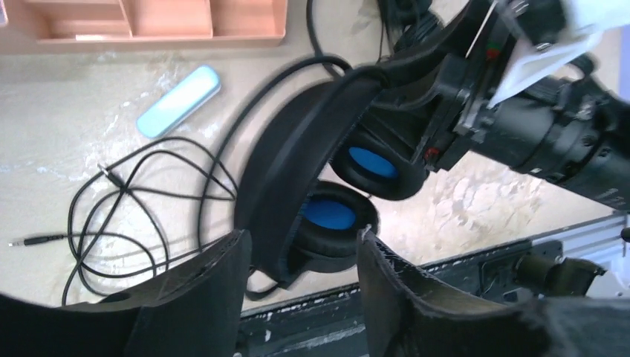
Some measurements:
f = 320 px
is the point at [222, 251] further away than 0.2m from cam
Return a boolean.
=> False
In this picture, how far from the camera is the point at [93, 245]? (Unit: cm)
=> 37.3
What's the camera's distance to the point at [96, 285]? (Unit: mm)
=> 378
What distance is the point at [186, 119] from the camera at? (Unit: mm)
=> 389
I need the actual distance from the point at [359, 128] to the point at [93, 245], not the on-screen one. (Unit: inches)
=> 13.5
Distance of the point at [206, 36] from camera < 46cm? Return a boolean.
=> True
